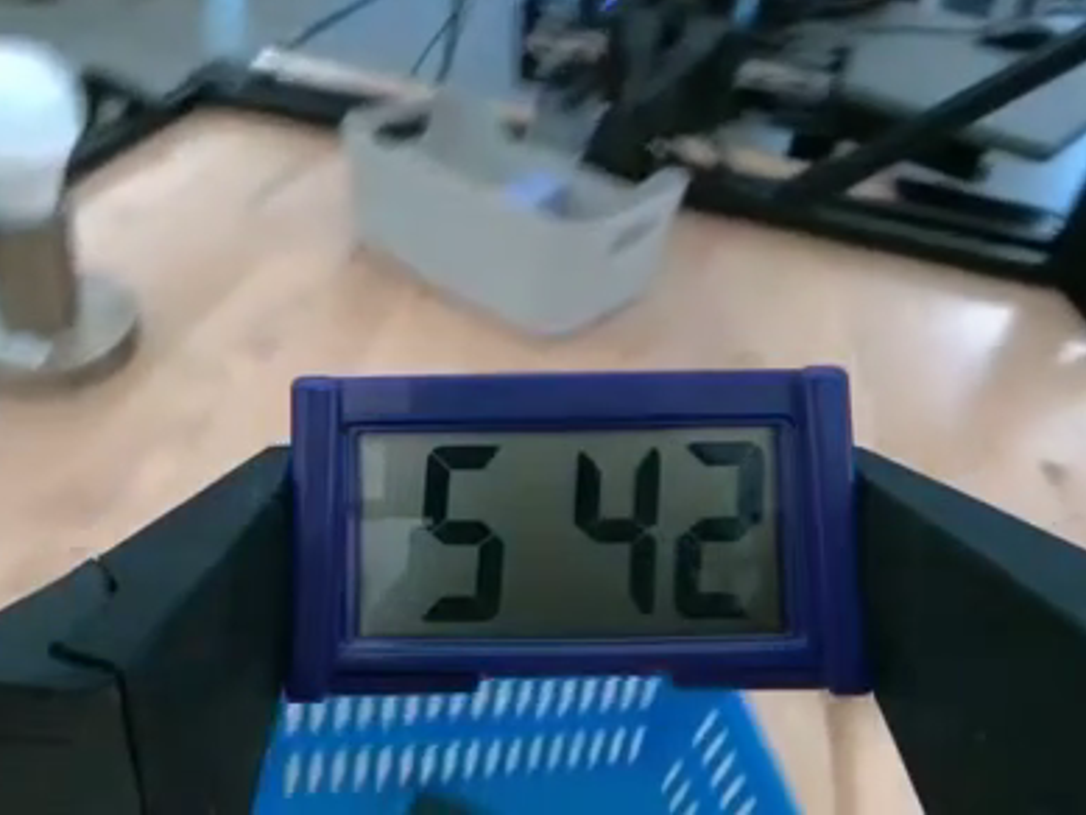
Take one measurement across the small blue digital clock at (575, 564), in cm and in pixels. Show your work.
Physical span ≈ 3.0 cm
Edges: (573, 375), (577, 674)
Span in pixels = √((577 − 573)² + (674 − 375)²) = 299 px
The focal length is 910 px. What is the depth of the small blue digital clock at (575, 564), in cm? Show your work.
Depth = focal length × physical span ÷ span in pixels = 910 × 3.0 ÷ 299 = 9.1 cm
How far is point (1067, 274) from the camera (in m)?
0.70
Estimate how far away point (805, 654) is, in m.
0.09
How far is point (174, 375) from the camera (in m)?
0.46
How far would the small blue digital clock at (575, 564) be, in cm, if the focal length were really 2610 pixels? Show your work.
Depth = focal length × physical span ÷ span in pixels = 2610 × 3.0 ÷ 299 = 26.2 cm
